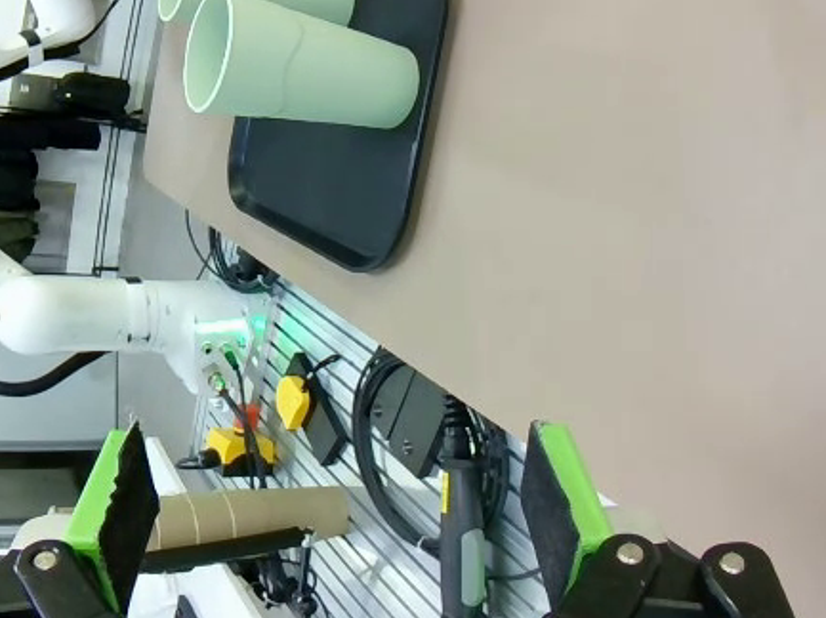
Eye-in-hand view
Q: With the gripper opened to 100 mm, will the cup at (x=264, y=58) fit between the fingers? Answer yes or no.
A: yes
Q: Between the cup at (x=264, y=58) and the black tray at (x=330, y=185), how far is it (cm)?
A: 19.7
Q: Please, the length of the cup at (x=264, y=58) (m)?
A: 0.171
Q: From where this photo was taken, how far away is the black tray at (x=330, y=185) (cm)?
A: 61.2
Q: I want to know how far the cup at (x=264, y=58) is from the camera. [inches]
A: 17.0
